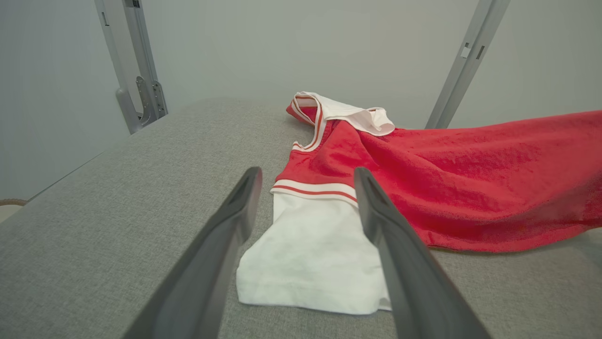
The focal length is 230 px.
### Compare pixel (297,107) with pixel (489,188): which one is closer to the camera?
pixel (489,188)

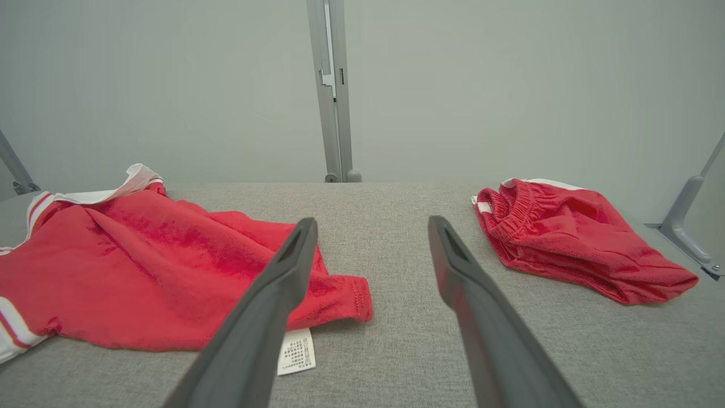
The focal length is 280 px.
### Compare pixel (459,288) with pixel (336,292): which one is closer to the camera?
pixel (459,288)

